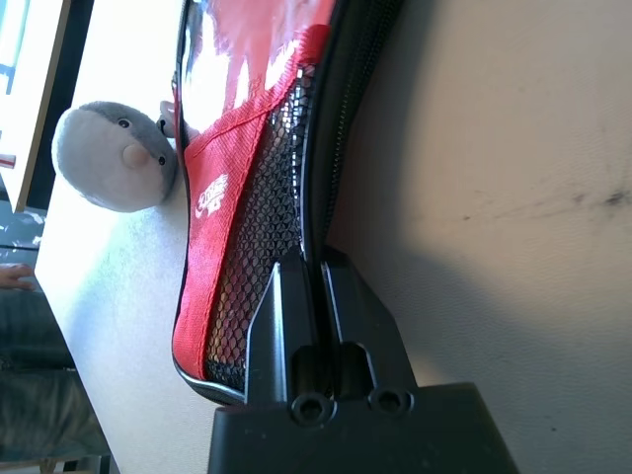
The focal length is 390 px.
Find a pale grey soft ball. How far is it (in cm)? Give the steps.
Pixel: (114, 159)
Edge pixels: (100, 207), (131, 108)
Size in pixels = sqrt((131 - 100)**2 + (207 - 108)**2) = 104 px
Physical size ~ 7.0 cm
Depth = focal length * physical size / size in pixels = 390 * 7.0 / 104 = 26.2 cm
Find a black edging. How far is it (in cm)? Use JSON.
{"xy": [321, 197], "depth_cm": 12.3}
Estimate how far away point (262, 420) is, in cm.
6.4
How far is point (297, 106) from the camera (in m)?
0.128
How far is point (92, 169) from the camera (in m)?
0.248
